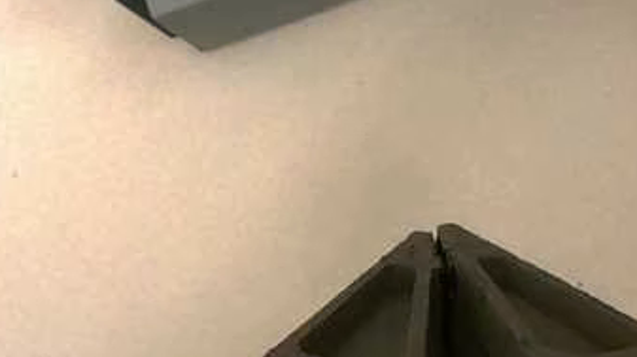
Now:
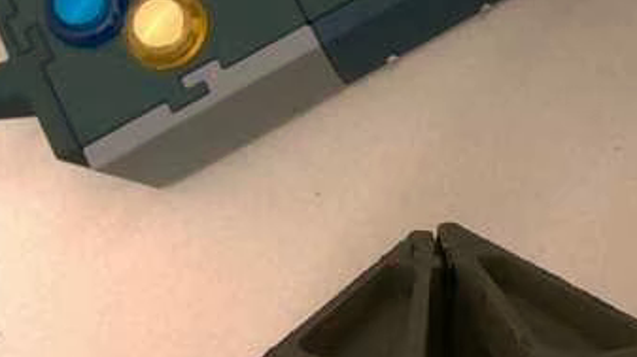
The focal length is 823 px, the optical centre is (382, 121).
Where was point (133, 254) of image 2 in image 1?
[163, 114]
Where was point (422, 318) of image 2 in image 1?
on the gripper
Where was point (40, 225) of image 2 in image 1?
[70, 71]
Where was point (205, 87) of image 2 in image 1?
out of view
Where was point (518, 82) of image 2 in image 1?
[580, 2]
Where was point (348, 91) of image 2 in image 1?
out of view
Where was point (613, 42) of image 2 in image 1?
out of view
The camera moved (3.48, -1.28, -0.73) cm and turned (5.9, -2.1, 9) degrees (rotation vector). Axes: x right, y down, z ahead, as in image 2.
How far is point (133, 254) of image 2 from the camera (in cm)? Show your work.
Same point in image 1: (163, 114)
Lens distortion: small
Corrected for the turn = (163, 114) rotated by (-5.9, 2.1, -9) degrees = (202, 230)
Parallax in x = 202 - 133 = 69 px
Pixels from centre = 202 - 382 = -180 px
Depth = (focal length * move right - pixels from centre * move ahead) / parallax = (823 * 3.48 - (-180) * (-0.73)) / 69 = (2864.04 - 131.4) / 69 = 2732.64 / 69 = 39.6 cm
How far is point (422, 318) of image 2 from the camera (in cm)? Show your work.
Same point in image 1: it moves with the camera, so can't triangulate
Depth: about 10.0 cm
